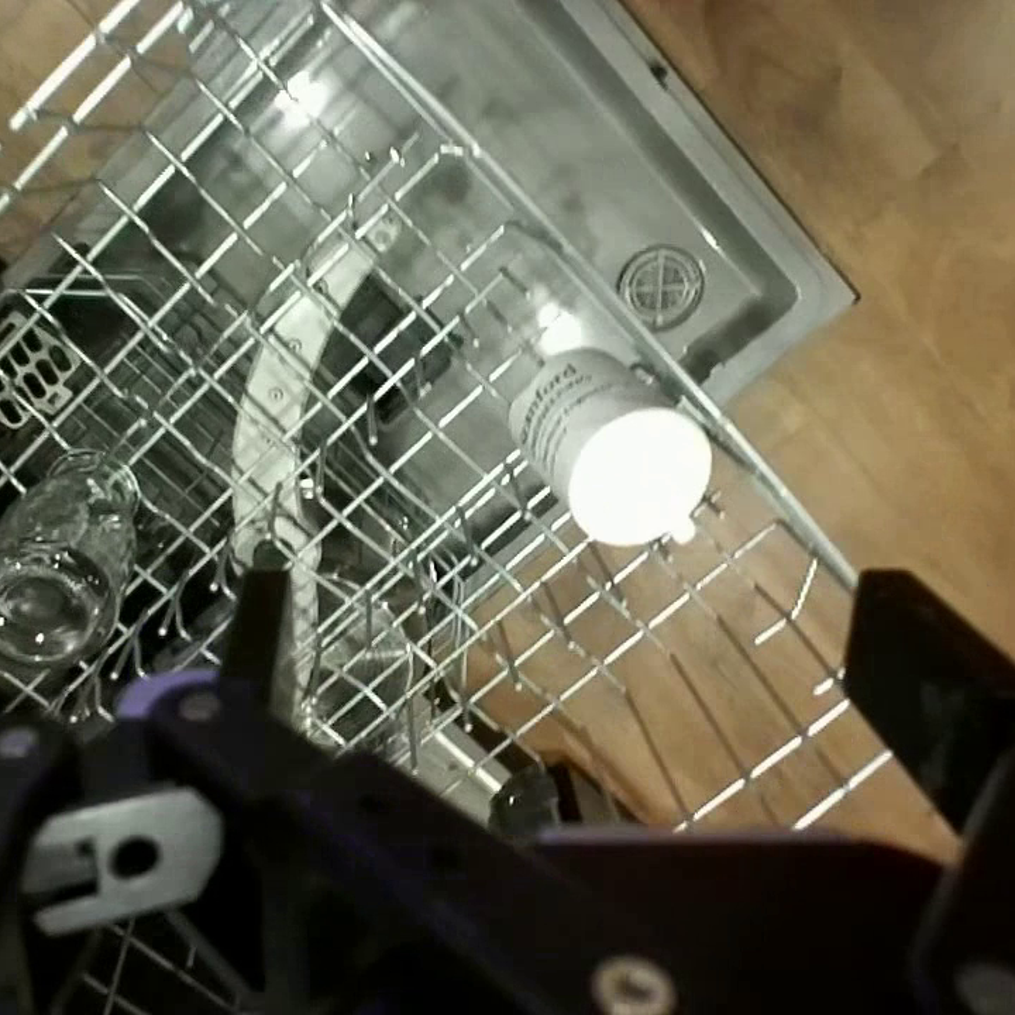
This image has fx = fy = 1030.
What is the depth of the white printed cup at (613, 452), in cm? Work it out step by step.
True size ≈ 7.3 cm
Endpoints: (564, 504), (661, 402)
Size in the image = √((661 - 564)² + (504 - 402)²) = 141 px
Depth = focal length × true size / size in the image = 1030 × 7.3 / 141 = 53.3 cm
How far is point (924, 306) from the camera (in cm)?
125.1
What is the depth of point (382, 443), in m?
0.678
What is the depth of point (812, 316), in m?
1.038
